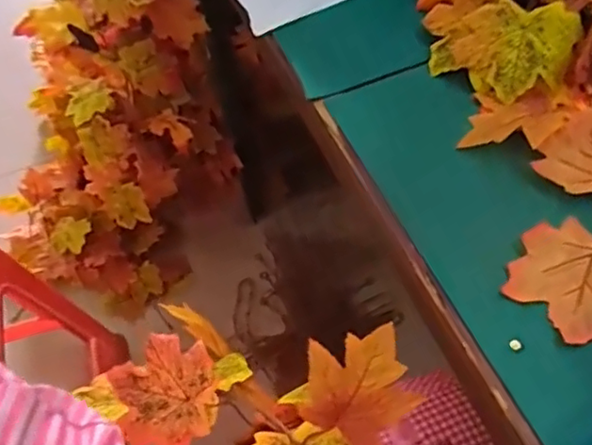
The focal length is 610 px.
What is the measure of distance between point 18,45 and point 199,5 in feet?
3.275

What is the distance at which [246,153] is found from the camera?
1.229 metres

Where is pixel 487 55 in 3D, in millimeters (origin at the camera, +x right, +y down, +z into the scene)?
(150, -131, 472)

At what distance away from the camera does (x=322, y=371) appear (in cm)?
40.4

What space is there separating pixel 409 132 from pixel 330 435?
9.14 inches

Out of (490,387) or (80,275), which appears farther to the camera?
(80,275)

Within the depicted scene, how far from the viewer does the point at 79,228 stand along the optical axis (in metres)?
1.189

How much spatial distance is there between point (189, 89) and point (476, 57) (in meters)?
0.676

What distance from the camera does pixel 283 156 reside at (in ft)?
4.138

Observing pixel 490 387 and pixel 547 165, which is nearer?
pixel 490 387

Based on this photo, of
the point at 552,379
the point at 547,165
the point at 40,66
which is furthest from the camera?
the point at 40,66

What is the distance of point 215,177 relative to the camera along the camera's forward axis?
52.89 inches

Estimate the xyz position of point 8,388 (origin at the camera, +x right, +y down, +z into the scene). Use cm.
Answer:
(-15.8, 9.1, 34.0)

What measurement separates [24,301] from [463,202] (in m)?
0.682

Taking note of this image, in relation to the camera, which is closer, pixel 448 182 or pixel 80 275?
pixel 448 182

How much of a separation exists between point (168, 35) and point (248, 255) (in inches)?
19.90

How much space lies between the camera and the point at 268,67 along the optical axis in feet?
3.395

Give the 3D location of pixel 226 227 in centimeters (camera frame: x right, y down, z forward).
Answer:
(-15.2, 1.1, 133.9)

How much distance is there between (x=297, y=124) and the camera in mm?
1192

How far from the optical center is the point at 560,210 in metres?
0.406

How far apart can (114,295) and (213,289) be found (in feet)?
0.655

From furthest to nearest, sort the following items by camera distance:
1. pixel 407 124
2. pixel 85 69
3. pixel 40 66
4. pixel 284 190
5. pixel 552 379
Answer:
pixel 40 66 > pixel 284 190 > pixel 85 69 > pixel 407 124 > pixel 552 379

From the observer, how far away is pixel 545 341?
364 mm
